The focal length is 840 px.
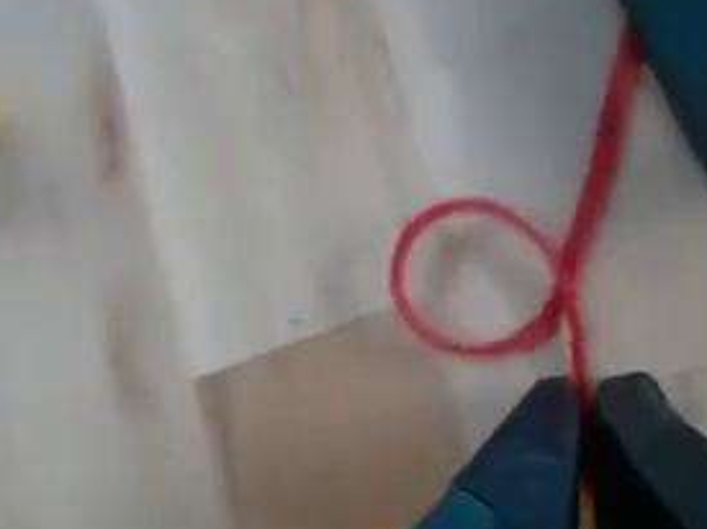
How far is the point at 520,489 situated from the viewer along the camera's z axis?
7.0cm

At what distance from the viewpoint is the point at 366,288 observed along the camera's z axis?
0.12 meters

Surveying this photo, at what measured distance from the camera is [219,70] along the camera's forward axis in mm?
129

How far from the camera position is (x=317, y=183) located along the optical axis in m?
0.12

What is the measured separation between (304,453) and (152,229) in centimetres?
4.1

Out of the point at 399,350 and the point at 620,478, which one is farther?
the point at 399,350

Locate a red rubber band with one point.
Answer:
(559, 309)

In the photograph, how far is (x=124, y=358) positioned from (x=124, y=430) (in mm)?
11

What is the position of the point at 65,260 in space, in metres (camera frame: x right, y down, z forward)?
(-0.043, -0.001, 0.137)

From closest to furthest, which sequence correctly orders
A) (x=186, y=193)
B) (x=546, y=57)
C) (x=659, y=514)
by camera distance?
1. (x=659, y=514)
2. (x=546, y=57)
3. (x=186, y=193)

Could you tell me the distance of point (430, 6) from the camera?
11.6cm

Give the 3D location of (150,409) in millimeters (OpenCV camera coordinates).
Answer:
(-29, 21, 128)

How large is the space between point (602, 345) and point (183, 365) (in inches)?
2.39

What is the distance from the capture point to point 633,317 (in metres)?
0.10

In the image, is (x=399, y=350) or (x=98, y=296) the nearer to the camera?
(x=399, y=350)

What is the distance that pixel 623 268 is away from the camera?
0.10m

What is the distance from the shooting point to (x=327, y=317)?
11.8 cm

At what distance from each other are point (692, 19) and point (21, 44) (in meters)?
0.11
